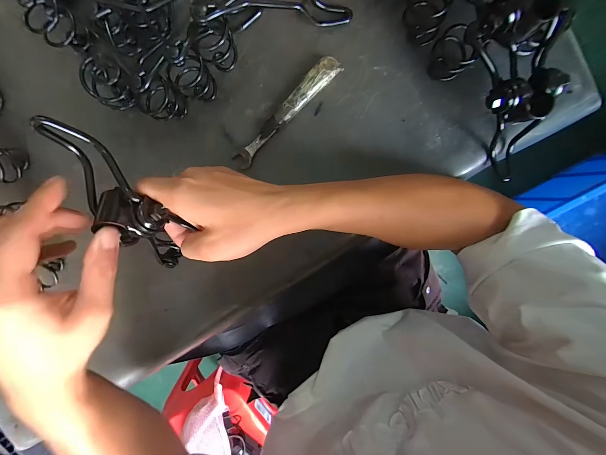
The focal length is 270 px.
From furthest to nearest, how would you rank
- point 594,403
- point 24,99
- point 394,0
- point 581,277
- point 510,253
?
point 24,99 → point 394,0 → point 510,253 → point 581,277 → point 594,403

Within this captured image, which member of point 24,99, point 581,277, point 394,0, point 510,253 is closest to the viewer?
point 581,277

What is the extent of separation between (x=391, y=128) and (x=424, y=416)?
32.0 centimetres

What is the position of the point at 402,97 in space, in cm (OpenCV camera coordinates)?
(12.1, -15.8, 32.9)

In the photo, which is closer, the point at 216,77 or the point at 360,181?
the point at 360,181

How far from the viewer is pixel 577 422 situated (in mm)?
193

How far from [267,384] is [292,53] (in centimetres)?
51.8

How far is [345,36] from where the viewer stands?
325 millimetres

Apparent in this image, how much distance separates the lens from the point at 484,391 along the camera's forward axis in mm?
264

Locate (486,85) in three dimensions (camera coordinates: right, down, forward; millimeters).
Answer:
(211, -163, 311)

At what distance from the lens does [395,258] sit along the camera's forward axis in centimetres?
43.3

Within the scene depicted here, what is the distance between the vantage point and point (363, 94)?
0.332 m

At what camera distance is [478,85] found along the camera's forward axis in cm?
31.4

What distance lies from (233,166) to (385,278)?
0.950ft

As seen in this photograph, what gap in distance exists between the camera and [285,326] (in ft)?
1.491

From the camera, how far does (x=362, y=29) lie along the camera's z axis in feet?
1.055

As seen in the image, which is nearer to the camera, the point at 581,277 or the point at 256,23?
the point at 581,277

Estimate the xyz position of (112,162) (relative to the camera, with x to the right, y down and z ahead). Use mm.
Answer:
(-160, -54, 226)

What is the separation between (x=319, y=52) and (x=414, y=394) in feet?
1.382

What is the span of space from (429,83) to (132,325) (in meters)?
0.496

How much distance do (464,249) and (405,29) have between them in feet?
0.870

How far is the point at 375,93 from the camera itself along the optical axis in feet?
1.089

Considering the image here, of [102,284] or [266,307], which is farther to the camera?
[266,307]
